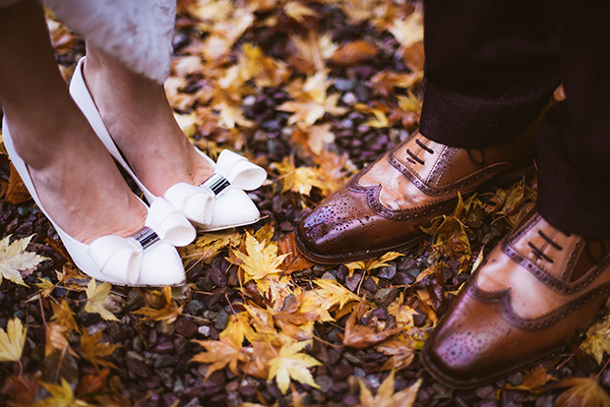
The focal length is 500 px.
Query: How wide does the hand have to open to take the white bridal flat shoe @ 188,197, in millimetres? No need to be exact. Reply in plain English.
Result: The white bridal flat shoe @ 188,197 is roughly 71 millimetres across.
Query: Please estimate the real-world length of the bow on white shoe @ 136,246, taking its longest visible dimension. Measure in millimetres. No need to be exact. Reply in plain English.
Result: In real life, the bow on white shoe @ 136,246 is about 83 millimetres long.
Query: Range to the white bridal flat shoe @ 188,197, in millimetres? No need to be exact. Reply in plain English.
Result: The camera is separated from the white bridal flat shoe @ 188,197 by 449 millimetres.
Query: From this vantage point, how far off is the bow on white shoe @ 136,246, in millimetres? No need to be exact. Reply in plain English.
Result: From the lens, the bow on white shoe @ 136,246 is about 420 millimetres away.
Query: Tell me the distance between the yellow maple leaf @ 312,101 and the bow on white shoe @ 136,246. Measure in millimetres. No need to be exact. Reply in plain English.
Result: The real-world distance between the yellow maple leaf @ 312,101 and the bow on white shoe @ 136,246 is approximately 321 millimetres.
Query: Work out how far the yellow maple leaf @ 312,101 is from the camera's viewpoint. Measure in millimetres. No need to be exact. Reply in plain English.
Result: The scene depth at the yellow maple leaf @ 312,101 is 646 millimetres.
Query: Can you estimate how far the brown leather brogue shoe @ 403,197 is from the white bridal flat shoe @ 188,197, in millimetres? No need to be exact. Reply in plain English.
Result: The white bridal flat shoe @ 188,197 and the brown leather brogue shoe @ 403,197 are 196 millimetres apart.
